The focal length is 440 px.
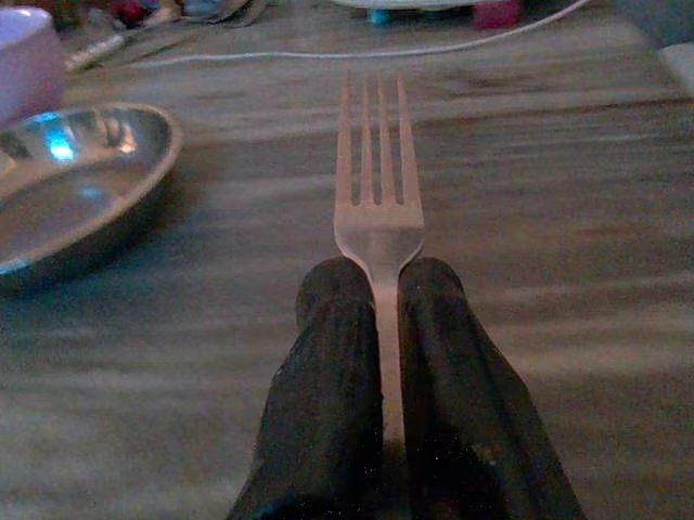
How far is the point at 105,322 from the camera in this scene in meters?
0.146

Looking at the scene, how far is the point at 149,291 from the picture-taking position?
0.154m

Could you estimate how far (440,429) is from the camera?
2.40 inches

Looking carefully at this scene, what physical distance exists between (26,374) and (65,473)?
4.2 cm

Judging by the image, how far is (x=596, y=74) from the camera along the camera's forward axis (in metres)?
0.247

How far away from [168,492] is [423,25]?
0.355 meters

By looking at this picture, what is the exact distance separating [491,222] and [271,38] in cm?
29.4

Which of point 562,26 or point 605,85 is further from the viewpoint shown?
point 562,26

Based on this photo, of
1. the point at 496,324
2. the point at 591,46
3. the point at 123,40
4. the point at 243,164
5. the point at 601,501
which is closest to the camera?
the point at 601,501

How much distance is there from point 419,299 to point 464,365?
18 millimetres

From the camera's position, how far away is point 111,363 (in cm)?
13.3

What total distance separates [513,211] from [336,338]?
120 mm

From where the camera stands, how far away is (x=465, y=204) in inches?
6.73

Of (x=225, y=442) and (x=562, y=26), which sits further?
(x=562, y=26)

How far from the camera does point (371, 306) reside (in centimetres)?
7.9

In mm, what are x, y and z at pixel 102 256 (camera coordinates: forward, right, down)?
(169, -95, 1)

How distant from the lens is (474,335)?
0.070m

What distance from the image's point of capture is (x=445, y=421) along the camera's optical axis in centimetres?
6.0

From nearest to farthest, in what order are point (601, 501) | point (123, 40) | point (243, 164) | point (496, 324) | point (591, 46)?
point (601, 501)
point (496, 324)
point (243, 164)
point (591, 46)
point (123, 40)

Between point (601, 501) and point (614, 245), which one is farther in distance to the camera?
point (614, 245)

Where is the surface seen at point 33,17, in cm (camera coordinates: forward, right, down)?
(26.2, -18.8, -14.2)

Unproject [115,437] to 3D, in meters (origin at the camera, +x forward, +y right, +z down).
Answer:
(0.114, -0.061, 0.048)

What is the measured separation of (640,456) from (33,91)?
0.315 metres
